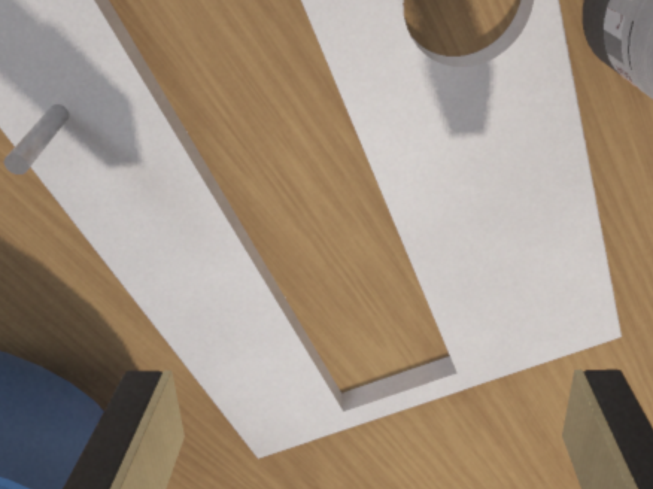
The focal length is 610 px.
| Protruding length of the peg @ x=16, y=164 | 0.031 metres |
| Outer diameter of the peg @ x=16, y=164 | 0.005 metres |
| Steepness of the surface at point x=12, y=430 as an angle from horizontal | 81 degrees |
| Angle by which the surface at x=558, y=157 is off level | 0 degrees |
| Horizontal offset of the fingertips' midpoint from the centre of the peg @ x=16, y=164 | 0.085 metres |
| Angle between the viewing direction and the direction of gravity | 34 degrees |
